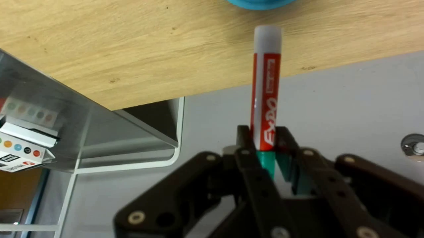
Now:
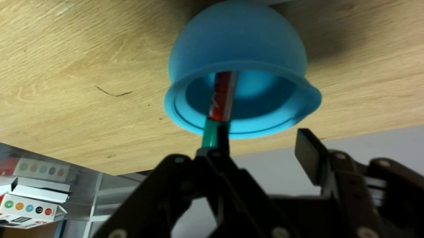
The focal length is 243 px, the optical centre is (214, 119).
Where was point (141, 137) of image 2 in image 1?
[150, 54]
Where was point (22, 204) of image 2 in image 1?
[10, 142]
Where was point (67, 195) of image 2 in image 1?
[55, 140]
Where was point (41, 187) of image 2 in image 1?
[30, 128]
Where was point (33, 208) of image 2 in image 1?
[21, 148]
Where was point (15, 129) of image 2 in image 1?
[27, 32]
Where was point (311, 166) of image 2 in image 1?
on the gripper
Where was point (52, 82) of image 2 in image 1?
out of view
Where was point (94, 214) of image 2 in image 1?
[79, 167]
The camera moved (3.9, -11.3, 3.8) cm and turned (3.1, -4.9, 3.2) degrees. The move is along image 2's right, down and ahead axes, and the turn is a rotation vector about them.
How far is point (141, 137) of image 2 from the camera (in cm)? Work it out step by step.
Match in image 1: (150, 54)
Lens distortion: small
With the camera's turn undone = (150, 54) rotated by (-3.1, 4.9, -3.2) degrees = (169, 72)
Disparity in y = 72 - 137 = -65 px
Pixels from centre = 72 - 119 = -47 px
Depth = (focal length * move down - pixels from centre * move ahead) / disparity = (243 * (-11.3) - (-47) * 3.8) / (-65) = (-2745.9 - (-178.6)) / (-65) = -2567.3 / (-65) = 39.5 cm
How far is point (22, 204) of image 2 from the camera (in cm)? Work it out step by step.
Match in image 1: (10, 142)
Lens distortion: small
With the camera's turn undone = (10, 142) rotated by (-3.1, 4.9, -3.2) degrees = (44, 164)
Disparity in y = 164 - 204 = -40 px
Pixels from centre = 164 - 119 = 45 px
Depth = (focal length * move down - pixels from centre * move ahead) / disparity = (243 * (-11.3) - 45 * 3.8) / (-40) = (-2745.9 - 171) / (-40) = -2916.9 / (-40) = 72.9 cm
